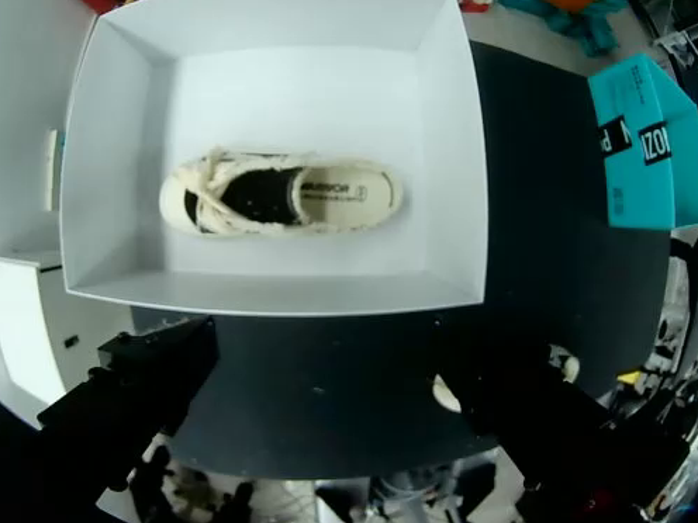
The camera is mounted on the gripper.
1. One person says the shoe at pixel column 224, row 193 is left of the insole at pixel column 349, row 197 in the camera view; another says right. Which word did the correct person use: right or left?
left
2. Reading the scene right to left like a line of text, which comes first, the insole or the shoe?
the insole
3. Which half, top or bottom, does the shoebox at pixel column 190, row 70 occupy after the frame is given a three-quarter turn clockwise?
bottom
